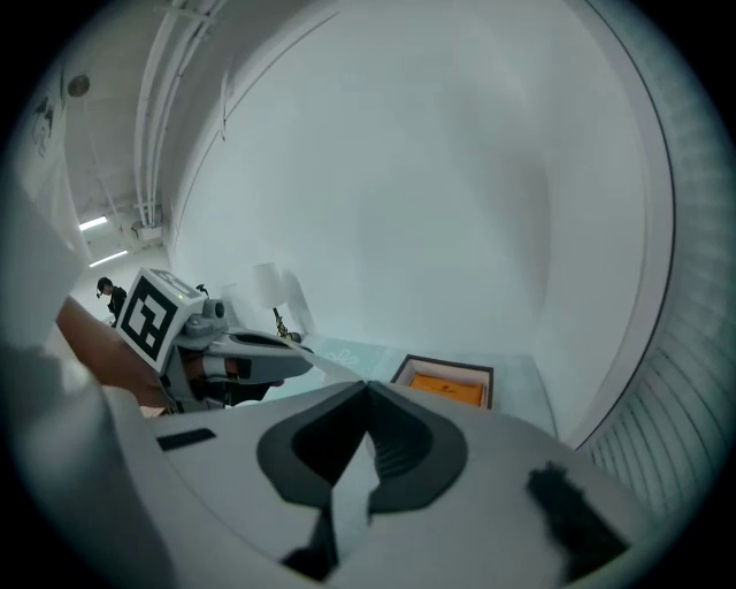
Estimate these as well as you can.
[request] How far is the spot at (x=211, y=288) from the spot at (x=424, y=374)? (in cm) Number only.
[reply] 200.0
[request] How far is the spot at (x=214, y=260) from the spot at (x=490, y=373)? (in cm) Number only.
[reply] 179.4
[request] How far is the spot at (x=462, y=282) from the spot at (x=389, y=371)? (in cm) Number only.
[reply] 33.5
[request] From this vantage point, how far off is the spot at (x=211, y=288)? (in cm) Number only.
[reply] 138.7
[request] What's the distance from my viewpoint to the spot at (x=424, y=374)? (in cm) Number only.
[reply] 39.8
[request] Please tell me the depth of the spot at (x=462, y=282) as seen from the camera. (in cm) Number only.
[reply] 43.5
